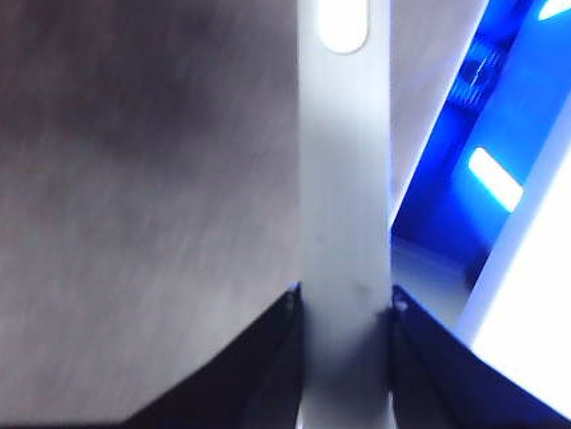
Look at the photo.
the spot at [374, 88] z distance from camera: 11.0 centimeters
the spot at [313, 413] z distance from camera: 11.7 centimeters
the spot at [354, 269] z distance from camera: 11.4 centimeters
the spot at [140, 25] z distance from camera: 20.8 centimeters
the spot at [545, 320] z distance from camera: 23.0 centimeters
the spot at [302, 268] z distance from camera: 11.5 centimeters
